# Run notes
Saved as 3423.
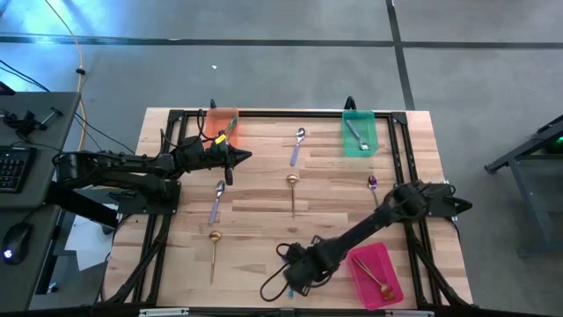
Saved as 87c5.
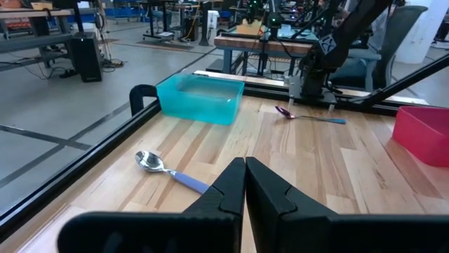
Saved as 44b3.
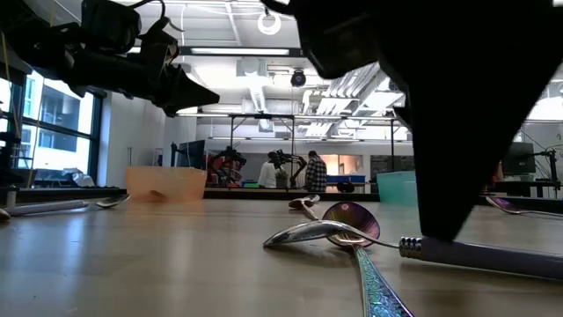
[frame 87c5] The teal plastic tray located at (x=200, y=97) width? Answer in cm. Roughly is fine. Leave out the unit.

19

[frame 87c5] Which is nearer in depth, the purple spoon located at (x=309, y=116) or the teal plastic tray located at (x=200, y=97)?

teal plastic tray

